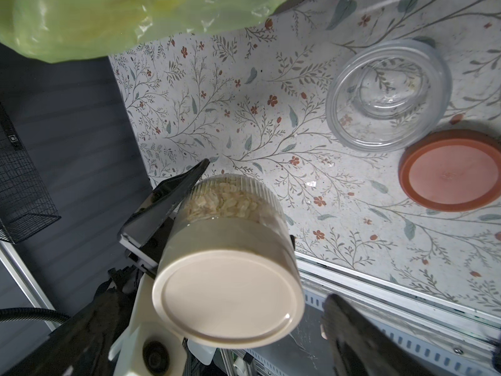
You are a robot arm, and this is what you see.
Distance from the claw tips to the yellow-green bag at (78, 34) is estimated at 13.2 cm.
